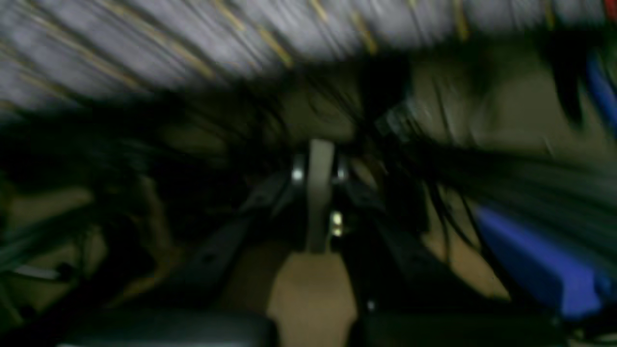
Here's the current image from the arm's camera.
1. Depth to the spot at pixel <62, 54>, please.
Estimated at 12.7 cm.
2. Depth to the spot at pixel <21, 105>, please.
Estimated at 13.3 cm.
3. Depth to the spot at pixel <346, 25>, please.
Estimated at 11.6 cm.
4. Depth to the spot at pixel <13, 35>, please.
Estimated at 12.8 cm.
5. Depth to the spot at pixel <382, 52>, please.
Estimated at 11.8 cm.
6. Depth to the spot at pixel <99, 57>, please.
Estimated at 12.6 cm.
